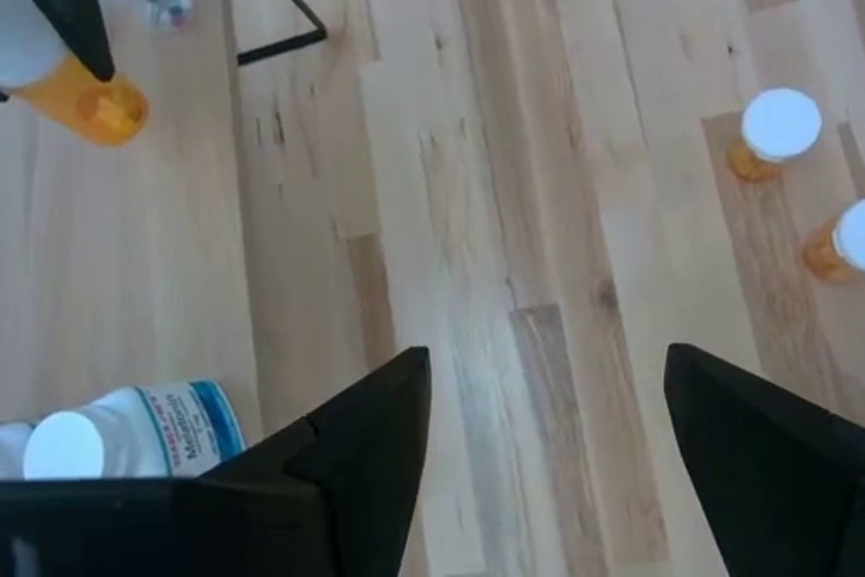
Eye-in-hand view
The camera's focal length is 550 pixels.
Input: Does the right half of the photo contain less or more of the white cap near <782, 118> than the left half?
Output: More
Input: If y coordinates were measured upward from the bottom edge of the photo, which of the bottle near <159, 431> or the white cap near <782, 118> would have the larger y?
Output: The white cap
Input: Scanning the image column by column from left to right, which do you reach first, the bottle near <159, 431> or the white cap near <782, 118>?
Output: The bottle
